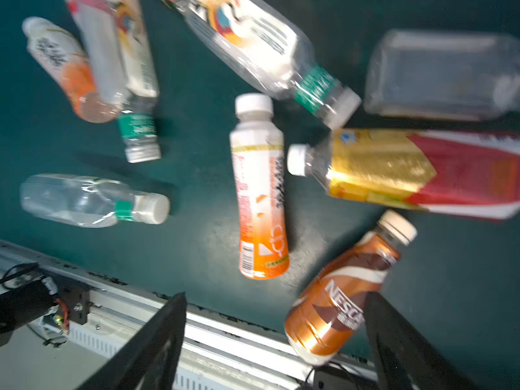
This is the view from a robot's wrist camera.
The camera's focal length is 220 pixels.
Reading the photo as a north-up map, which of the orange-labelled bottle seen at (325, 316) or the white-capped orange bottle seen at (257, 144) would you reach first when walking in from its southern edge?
the orange-labelled bottle

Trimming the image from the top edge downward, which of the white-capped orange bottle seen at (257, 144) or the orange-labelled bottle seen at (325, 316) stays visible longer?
the orange-labelled bottle

